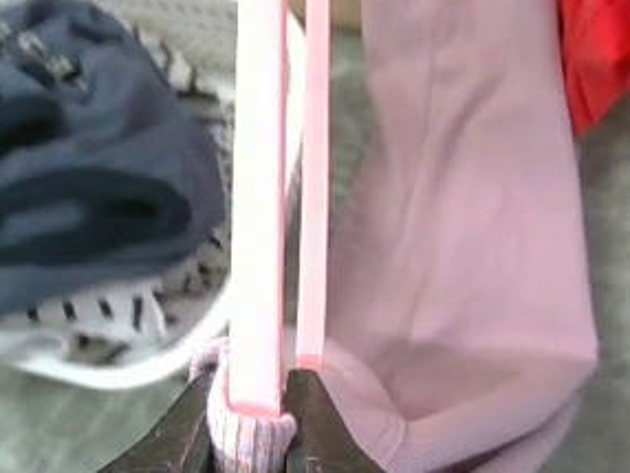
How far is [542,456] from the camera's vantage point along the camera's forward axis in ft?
1.418

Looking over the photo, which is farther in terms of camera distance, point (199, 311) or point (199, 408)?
point (199, 311)

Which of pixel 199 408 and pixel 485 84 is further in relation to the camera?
pixel 485 84

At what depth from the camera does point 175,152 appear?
436mm

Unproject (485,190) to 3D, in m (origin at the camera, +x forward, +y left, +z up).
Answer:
(0.482, -0.094, 0.025)

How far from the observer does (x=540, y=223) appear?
464mm

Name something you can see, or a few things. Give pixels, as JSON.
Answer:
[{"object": "hanger", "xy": [267, 86]}]

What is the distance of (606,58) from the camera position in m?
0.415

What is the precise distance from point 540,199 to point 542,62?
0.073 meters

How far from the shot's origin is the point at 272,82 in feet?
0.407

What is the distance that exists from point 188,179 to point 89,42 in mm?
120

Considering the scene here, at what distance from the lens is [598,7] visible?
41.6cm

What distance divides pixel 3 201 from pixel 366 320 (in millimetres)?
207

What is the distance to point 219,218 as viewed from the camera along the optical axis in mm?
450

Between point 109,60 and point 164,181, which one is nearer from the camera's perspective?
point 164,181

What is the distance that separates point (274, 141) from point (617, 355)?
1.253 feet

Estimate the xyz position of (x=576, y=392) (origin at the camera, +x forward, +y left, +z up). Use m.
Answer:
(0.447, -0.135, -0.081)

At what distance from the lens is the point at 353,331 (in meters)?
0.491
